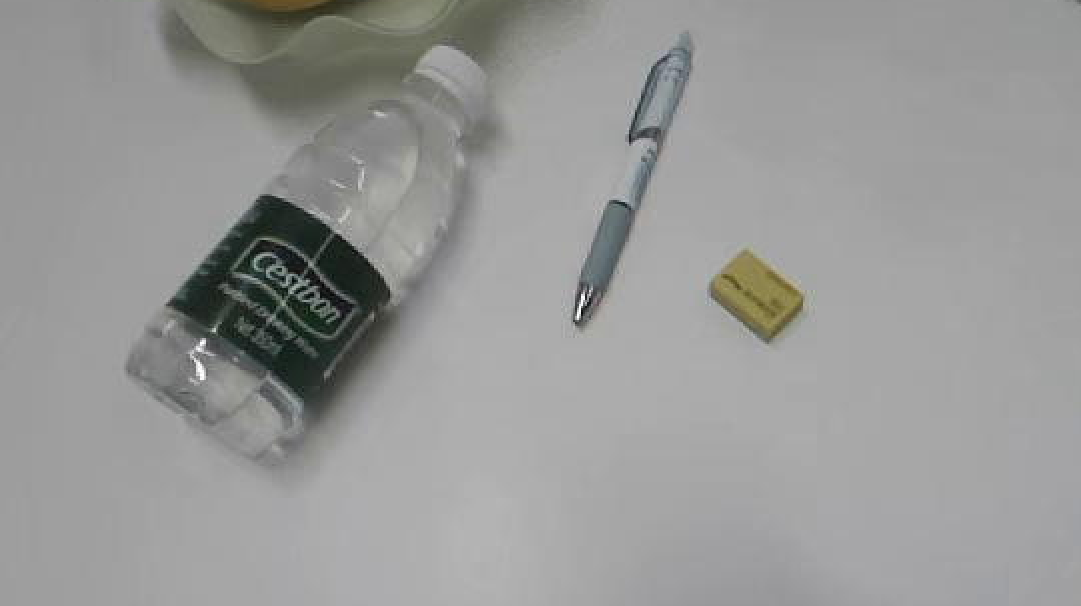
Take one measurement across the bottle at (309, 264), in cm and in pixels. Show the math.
Actual size ≈ 17.4 cm
Edge pixels: (192, 422), (467, 56)
Size in the image = √((467 − 192)² + (422 − 56)²) = 458 px
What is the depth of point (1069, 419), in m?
0.37
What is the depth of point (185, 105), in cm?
43.4
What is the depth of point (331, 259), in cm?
34.7
